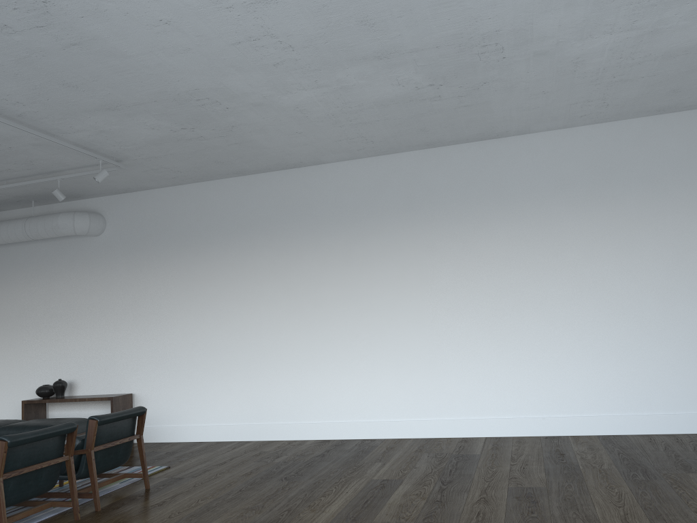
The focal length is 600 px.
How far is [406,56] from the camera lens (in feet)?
14.8

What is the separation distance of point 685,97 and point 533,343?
2819 mm

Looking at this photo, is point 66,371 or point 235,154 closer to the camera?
point 235,154

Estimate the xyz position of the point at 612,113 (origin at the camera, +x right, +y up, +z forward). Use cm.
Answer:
(268, 150, 612)

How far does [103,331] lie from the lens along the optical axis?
790 centimetres

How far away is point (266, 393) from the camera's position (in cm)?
718

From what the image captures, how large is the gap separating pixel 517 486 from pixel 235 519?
2043 mm

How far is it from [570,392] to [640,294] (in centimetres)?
123

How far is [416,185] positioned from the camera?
6.91 metres

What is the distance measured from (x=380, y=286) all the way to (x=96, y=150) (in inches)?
132

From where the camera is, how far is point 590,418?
20.2ft

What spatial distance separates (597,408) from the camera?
20.2 feet

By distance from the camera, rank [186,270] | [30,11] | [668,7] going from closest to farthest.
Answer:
[30,11] < [668,7] < [186,270]

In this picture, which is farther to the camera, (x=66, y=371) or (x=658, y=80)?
(x=66, y=371)

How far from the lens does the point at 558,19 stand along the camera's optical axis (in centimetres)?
411

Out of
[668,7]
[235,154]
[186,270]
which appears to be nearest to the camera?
[668,7]

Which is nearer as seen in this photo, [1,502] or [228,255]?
[1,502]

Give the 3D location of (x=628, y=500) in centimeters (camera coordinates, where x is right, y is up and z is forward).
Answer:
(182, -155, 392)

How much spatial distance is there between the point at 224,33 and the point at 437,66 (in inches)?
66.2

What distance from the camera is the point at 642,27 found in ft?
14.1

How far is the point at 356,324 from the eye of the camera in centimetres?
695

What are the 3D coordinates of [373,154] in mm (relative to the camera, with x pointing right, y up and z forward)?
(287, 1239, 6979)

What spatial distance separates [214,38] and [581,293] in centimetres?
442
